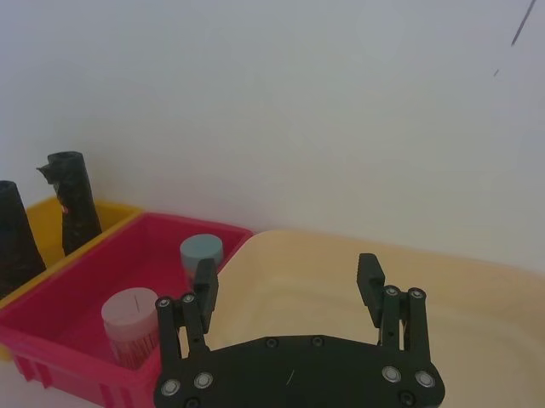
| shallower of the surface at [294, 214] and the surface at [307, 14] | surface at [307, 14] |
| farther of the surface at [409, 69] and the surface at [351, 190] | surface at [351, 190] |
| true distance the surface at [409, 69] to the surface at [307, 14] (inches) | 4.4 |
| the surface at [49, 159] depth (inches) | 16.7 |
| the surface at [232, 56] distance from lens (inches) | 14.8 |
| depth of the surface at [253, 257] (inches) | 16.7 |
